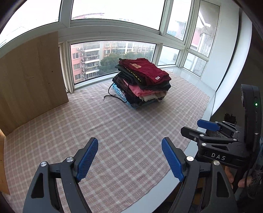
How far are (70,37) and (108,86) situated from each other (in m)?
0.410

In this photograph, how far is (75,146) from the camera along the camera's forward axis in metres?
0.340

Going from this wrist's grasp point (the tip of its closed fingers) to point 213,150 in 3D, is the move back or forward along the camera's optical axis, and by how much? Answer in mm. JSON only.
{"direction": "back", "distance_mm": 44}

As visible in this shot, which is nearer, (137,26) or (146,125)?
(146,125)

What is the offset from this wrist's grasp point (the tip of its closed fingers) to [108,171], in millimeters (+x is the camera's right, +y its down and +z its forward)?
(-74, 170, 172)

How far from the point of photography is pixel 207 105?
73.1 cm

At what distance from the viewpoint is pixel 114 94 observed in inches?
24.16

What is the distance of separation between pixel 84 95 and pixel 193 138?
0.586 metres

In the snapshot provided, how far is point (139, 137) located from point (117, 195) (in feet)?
0.833

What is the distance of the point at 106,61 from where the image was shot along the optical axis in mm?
666

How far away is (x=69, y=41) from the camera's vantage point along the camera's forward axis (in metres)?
0.368

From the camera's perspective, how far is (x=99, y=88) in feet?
2.084

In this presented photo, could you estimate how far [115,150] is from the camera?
365mm

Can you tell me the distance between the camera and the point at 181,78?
1052mm

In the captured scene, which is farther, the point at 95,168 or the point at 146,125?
the point at 146,125

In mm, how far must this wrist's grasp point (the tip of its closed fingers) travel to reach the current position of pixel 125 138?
289

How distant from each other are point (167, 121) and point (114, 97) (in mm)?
335

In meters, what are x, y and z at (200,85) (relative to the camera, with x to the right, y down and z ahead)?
(0.936, -0.348, 1.066)

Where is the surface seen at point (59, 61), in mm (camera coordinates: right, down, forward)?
(-339, -245, 360)

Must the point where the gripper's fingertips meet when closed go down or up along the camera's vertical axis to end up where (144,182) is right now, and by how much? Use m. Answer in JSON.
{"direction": "down", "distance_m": 0.209}

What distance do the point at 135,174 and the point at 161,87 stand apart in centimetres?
42.2

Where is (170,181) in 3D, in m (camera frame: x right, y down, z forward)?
(0.153, 0.262, 0.292)

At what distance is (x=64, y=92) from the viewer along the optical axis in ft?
1.517

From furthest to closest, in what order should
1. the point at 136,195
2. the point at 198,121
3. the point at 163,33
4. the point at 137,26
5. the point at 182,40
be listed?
1. the point at 182,40
2. the point at 163,33
3. the point at 137,26
4. the point at 136,195
5. the point at 198,121

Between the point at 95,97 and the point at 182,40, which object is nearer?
the point at 95,97

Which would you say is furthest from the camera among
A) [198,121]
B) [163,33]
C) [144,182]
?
[163,33]

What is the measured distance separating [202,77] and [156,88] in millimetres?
1294
